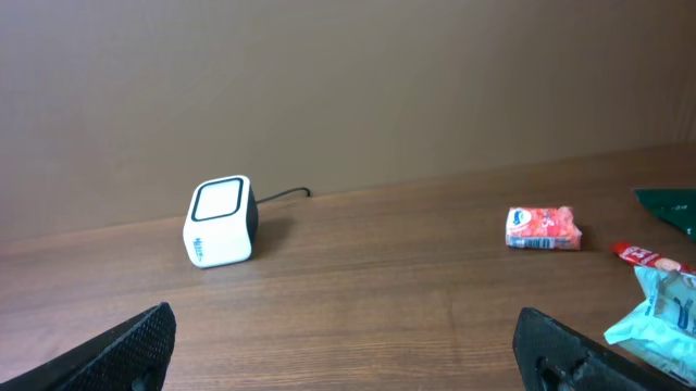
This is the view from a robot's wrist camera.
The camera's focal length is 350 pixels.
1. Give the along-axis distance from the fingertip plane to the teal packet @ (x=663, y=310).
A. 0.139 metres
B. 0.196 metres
A
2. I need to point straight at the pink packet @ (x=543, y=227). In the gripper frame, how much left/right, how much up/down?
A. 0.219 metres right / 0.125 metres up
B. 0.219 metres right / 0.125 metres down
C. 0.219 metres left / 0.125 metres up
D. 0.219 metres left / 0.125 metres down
B
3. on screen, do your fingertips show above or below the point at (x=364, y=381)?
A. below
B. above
B
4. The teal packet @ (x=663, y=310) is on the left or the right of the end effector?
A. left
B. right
B
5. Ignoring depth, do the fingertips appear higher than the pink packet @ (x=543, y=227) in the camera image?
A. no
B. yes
A
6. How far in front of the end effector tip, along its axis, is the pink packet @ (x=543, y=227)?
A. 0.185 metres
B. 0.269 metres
B
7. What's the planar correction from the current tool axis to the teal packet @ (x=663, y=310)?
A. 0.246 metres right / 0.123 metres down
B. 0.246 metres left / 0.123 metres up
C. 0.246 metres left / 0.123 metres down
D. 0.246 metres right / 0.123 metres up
A
